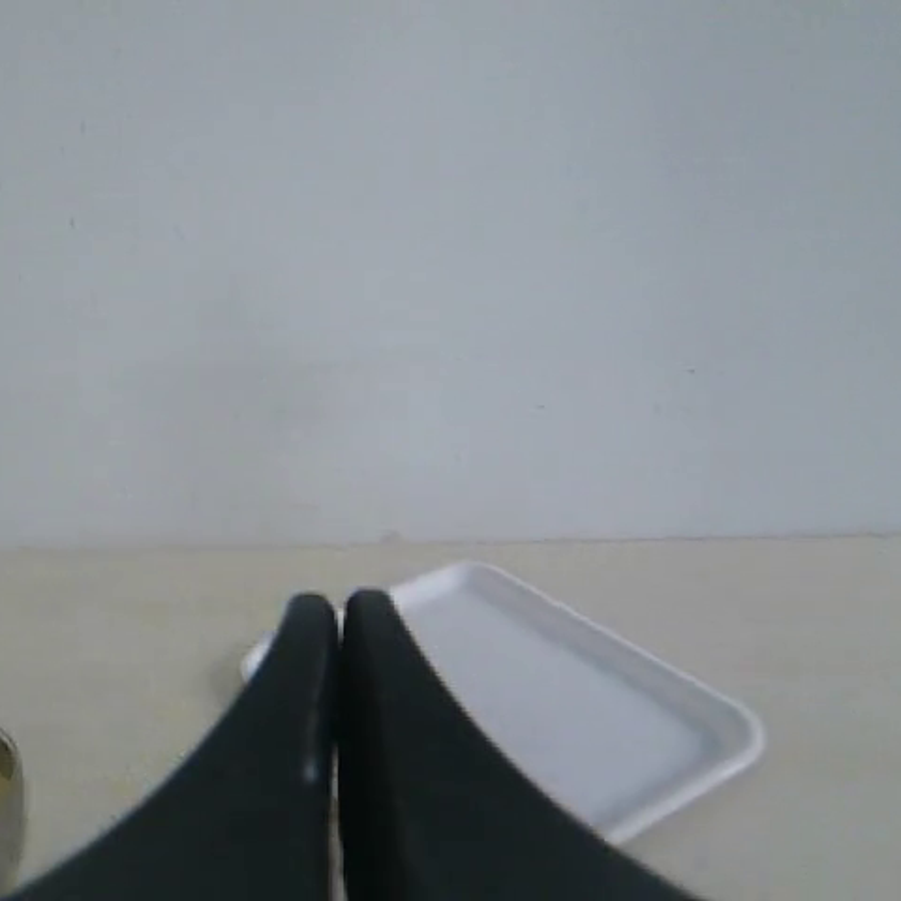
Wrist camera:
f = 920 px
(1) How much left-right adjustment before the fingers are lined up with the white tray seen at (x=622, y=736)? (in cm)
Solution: 15 cm right.
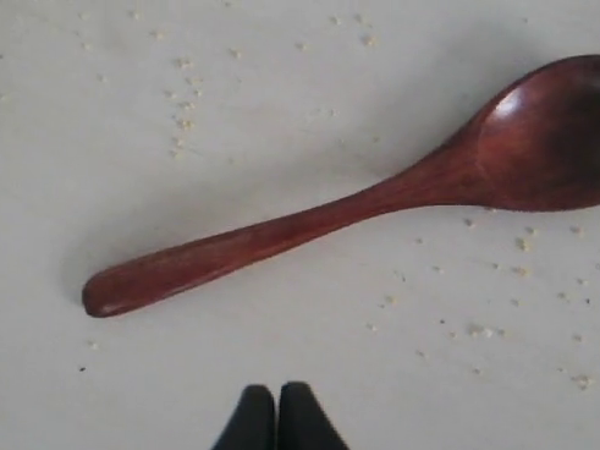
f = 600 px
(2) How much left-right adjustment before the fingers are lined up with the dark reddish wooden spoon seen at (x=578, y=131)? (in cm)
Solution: 8 cm right.
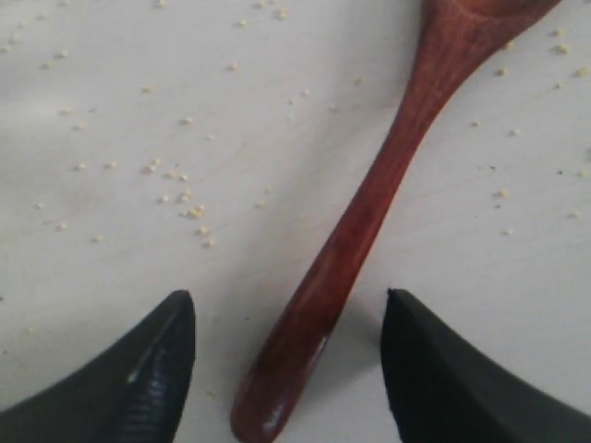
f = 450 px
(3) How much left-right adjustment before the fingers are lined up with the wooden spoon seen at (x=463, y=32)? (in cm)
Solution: 4 cm right.
